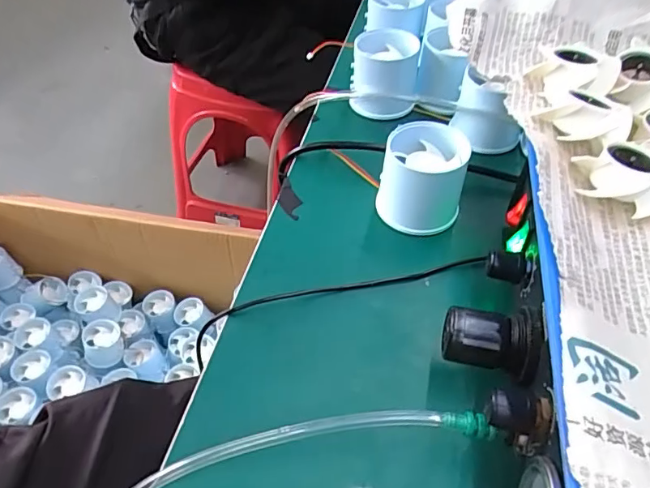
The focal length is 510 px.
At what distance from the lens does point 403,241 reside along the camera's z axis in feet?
1.101

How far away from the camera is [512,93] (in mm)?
272

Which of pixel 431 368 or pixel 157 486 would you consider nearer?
pixel 157 486

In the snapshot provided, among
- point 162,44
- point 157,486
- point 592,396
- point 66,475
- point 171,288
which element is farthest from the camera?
point 162,44

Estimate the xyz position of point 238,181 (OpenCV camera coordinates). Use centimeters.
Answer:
(-25.6, -18.4, 151.5)

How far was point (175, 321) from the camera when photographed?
85.5 cm

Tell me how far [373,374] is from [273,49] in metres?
0.719

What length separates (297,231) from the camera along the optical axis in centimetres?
34.1

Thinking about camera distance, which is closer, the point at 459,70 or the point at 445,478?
the point at 445,478

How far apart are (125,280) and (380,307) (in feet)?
2.257

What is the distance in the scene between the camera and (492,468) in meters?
0.229

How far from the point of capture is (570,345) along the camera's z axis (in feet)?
0.553

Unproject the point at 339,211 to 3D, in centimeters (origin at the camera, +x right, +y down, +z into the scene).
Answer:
(1.0, -2.3, 35.1)

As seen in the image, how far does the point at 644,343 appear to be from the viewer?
18.3 cm

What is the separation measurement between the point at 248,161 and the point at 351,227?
124.7cm

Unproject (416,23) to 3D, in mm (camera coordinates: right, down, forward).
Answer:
(85, -204, 471)

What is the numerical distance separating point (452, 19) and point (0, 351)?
0.760m

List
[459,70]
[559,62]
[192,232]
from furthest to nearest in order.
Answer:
[192,232], [459,70], [559,62]

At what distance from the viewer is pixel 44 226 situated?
81.4cm

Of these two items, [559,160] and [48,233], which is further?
[48,233]

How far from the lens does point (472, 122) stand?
1.237ft

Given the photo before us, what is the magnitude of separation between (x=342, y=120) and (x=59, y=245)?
0.612 meters

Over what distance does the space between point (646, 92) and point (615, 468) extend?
209 millimetres
